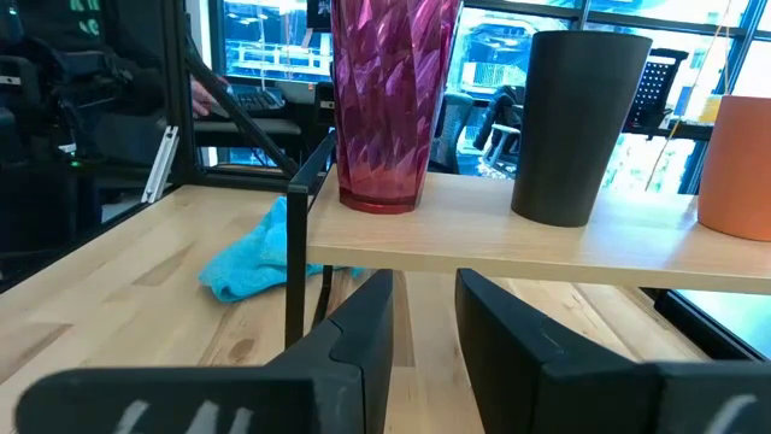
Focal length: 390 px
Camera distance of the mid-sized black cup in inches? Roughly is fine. Somewhere near 9 inches.
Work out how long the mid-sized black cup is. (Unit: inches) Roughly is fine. around 5 inches
